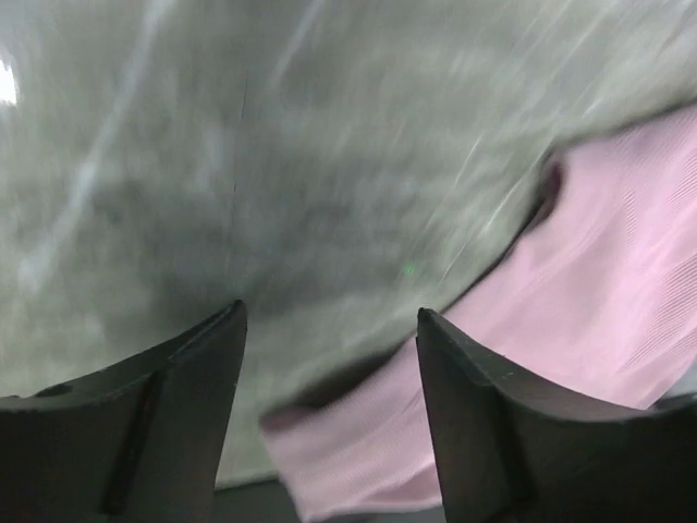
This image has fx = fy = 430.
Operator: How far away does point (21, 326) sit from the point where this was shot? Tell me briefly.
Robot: Maybe 0.124 meters.
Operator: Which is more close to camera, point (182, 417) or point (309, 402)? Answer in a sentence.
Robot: Point (182, 417) is the nearer one.
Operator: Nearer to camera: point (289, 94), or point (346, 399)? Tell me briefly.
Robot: Point (289, 94), by the look of it.
